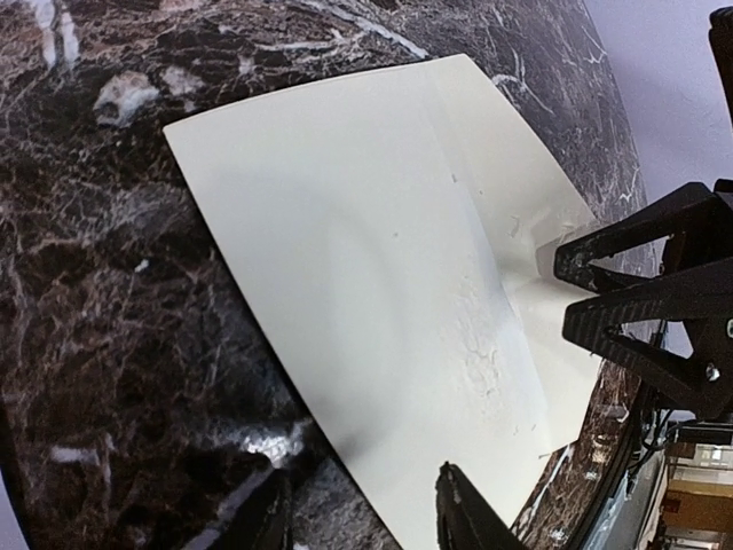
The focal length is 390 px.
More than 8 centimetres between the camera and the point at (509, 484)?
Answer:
yes
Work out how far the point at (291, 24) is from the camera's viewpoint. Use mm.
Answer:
105 millimetres
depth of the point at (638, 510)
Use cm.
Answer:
44.1 centimetres
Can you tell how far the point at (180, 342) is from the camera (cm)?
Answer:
8.2 centimetres
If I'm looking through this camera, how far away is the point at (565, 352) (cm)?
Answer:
19.0 centimetres
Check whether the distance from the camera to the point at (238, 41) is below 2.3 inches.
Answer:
no
